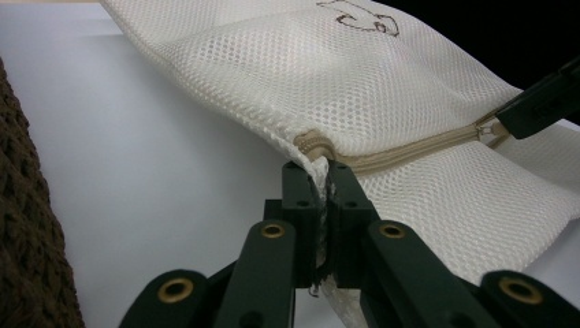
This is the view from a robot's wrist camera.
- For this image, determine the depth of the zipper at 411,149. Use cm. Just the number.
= 16.4
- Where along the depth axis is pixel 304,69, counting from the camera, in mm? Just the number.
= 168
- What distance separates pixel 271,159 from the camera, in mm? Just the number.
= 221
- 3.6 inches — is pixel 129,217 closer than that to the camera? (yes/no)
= No.
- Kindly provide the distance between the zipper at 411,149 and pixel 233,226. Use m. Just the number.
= 0.110
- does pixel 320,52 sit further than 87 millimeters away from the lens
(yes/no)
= Yes.
